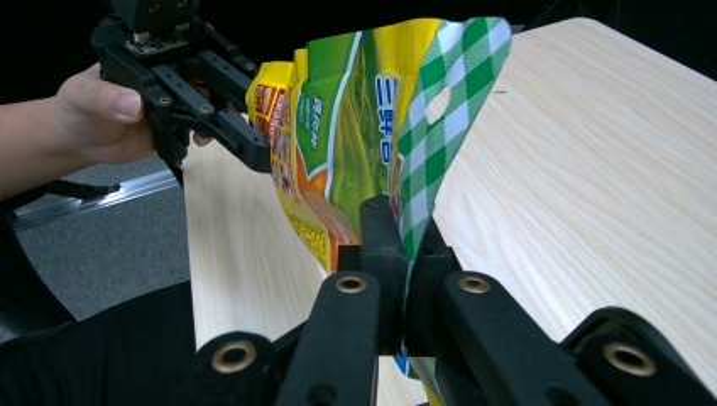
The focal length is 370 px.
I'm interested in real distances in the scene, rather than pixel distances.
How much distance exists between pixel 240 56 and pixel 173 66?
0.044 metres

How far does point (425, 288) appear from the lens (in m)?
0.080

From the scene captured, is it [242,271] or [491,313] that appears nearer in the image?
[491,313]

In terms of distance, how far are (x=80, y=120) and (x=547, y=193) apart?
0.380 metres

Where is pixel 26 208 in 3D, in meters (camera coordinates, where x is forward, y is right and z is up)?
(1.259, -1.144, -0.017)

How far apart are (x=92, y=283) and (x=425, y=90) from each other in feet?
4.203

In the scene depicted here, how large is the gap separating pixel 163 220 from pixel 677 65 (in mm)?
1271

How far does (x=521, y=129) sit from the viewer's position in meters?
0.394

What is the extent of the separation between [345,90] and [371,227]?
0.151ft

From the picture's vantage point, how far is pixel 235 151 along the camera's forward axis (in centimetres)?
21.4

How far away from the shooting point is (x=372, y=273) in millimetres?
81

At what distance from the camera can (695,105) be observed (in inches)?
15.41

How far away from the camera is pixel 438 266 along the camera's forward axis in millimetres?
80

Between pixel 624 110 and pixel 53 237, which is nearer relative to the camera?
pixel 624 110

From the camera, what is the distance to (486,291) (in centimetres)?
7.0

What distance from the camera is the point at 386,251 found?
8.1 centimetres

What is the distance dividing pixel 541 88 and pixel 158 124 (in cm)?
41.2

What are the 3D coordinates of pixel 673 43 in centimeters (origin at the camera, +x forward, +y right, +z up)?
(119.7, 103.9, 52.8)

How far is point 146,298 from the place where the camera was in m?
0.411

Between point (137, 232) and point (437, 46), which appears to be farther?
point (137, 232)

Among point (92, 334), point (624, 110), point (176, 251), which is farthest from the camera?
point (176, 251)

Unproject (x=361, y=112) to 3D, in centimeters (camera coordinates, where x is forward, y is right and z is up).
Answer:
(10.5, 0.1, 2.6)

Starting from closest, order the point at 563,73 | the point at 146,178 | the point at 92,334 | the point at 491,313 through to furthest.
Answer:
1. the point at 491,313
2. the point at 92,334
3. the point at 563,73
4. the point at 146,178
